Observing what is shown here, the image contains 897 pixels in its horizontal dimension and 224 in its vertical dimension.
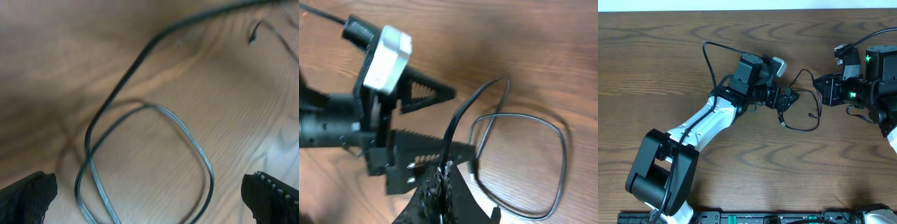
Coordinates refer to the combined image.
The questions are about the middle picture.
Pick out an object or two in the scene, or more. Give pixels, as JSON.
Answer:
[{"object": "strand", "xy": [454, 124]}]

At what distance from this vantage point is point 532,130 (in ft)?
1.01

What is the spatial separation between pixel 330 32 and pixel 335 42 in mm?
59

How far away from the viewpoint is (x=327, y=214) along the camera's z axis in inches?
17.99

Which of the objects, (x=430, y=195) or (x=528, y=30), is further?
(x=528, y=30)

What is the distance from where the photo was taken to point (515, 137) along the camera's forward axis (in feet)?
1.03

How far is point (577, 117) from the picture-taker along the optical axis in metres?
0.28

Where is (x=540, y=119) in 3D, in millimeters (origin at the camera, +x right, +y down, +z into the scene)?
(134, 11, 304)

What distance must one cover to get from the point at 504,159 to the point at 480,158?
1.47 inches

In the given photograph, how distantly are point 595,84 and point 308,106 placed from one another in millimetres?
347

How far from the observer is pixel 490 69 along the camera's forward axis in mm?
359

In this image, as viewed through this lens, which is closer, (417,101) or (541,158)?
(417,101)

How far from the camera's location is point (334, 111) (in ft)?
0.60

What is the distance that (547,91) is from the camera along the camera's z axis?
0.31 meters

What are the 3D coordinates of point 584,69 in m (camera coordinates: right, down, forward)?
(0.192, -0.061, 0.296)

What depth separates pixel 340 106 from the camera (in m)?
0.18

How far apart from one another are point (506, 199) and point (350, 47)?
555 mm

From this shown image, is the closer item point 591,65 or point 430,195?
point 430,195
